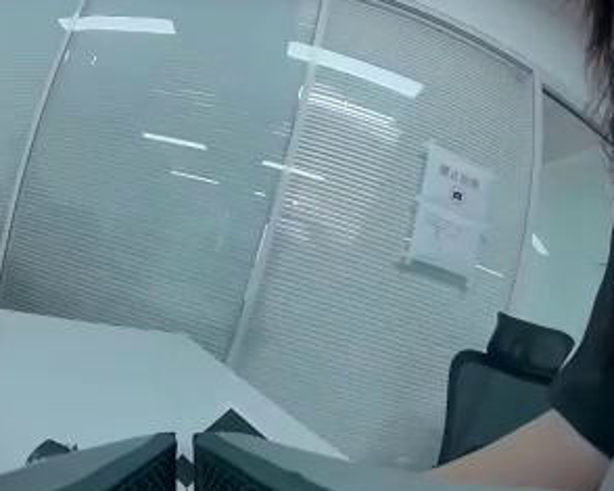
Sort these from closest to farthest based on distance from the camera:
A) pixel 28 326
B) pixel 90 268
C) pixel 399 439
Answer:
pixel 28 326 → pixel 90 268 → pixel 399 439

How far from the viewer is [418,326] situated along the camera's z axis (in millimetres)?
1261

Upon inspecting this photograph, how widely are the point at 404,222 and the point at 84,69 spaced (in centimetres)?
143.2

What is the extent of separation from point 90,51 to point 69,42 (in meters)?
0.132

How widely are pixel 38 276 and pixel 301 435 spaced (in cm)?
115.0

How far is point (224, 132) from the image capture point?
3.743 feet

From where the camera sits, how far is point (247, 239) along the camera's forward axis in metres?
1.138

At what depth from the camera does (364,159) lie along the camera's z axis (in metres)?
1.246

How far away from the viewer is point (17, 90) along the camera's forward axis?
94.9cm

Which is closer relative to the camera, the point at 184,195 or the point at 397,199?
the point at 184,195

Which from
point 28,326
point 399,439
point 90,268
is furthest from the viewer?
point 399,439

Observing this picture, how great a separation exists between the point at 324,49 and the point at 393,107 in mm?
354

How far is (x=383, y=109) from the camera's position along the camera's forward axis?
1.278m

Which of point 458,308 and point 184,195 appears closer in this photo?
point 184,195

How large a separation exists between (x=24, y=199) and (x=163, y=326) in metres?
0.815

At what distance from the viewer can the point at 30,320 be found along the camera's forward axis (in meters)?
0.561

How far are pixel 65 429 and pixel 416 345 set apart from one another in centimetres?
122.4

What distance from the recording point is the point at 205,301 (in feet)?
3.585

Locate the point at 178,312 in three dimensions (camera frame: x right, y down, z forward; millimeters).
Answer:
(-458, 245, 1068)

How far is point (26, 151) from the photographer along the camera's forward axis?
94.8 cm

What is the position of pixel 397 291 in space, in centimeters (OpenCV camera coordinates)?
(34.6, 16.7, 124.6)

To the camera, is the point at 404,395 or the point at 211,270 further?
the point at 404,395

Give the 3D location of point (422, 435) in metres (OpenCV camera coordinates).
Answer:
(0.534, 0.763, 1.247)
